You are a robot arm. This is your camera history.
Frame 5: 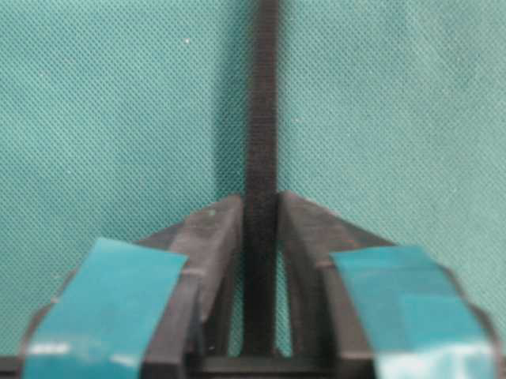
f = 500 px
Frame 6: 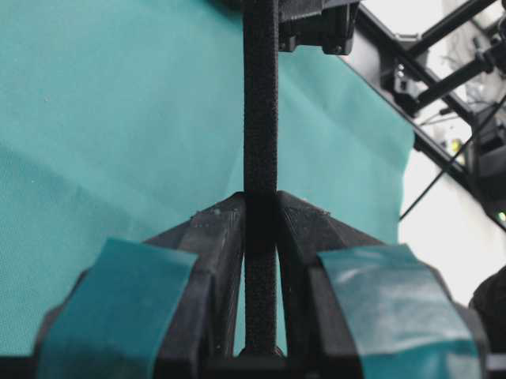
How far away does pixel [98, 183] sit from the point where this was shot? 35.6 centimeters
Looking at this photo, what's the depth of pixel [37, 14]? 39.5 centimeters
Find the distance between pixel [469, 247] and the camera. 66.9 centimeters
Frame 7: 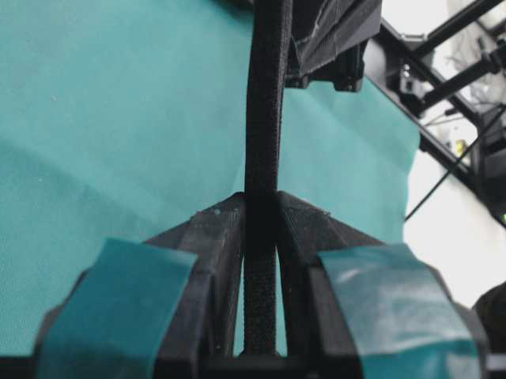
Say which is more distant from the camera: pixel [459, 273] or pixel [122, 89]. Pixel [459, 273]
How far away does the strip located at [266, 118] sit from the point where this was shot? 14.2 centimeters
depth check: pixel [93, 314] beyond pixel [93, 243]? No
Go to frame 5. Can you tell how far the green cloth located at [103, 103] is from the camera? 14.5 centimeters
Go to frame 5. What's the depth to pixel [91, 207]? 14.5 centimeters
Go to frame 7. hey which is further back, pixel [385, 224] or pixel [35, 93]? Pixel [385, 224]
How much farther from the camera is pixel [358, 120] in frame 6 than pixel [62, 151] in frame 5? 48.2 centimeters
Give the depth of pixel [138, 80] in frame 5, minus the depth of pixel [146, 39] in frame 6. -31.6 centimeters
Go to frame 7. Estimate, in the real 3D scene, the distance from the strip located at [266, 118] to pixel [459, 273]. 54.9 centimeters
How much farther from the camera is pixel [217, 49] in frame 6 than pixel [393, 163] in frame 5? 37.6 centimeters
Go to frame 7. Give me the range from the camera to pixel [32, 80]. 35.8 centimeters
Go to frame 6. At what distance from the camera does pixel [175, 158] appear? 41.3 centimeters
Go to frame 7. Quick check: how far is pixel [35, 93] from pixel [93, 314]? 32.4 centimeters
